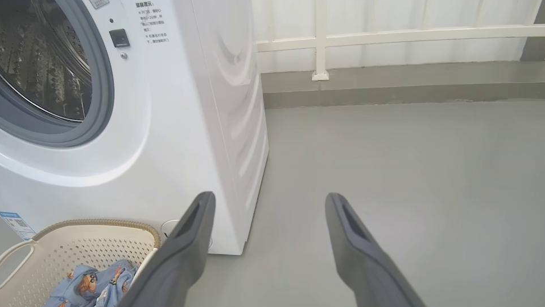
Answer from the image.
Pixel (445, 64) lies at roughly 1.306 metres from the camera.
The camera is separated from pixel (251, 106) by 0.716 metres.
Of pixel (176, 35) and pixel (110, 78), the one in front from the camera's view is pixel (176, 35).
